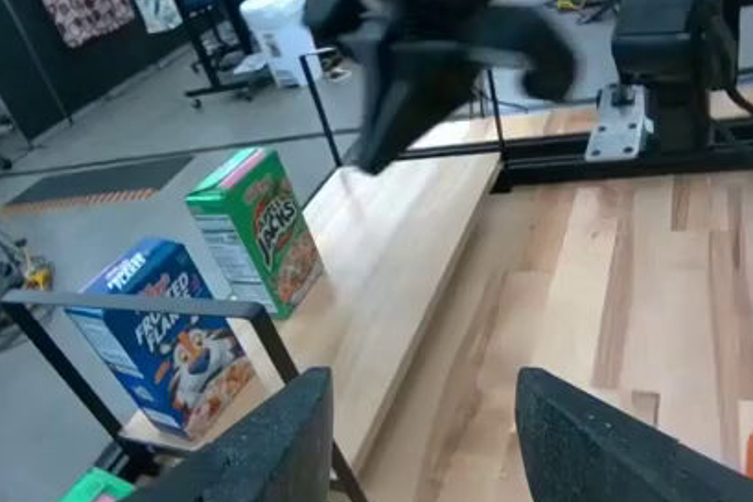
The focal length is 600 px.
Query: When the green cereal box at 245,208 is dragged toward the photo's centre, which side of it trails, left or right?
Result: left
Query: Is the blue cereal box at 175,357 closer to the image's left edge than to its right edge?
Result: yes
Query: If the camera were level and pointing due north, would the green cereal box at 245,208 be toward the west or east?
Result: west
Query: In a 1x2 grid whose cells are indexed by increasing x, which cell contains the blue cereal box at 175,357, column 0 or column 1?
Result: column 0
